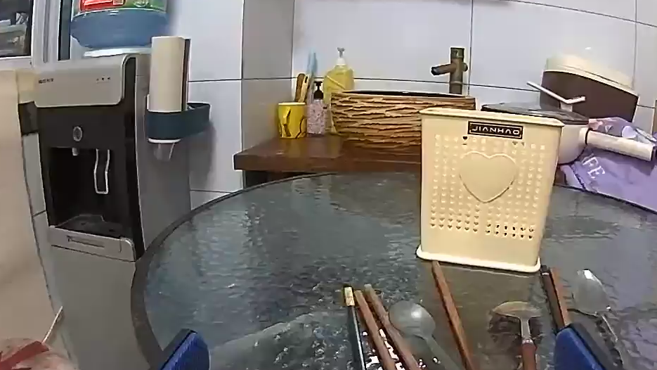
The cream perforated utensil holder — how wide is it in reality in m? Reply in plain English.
Best guess: 0.131 meters.
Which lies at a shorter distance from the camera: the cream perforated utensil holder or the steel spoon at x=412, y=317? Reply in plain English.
the steel spoon
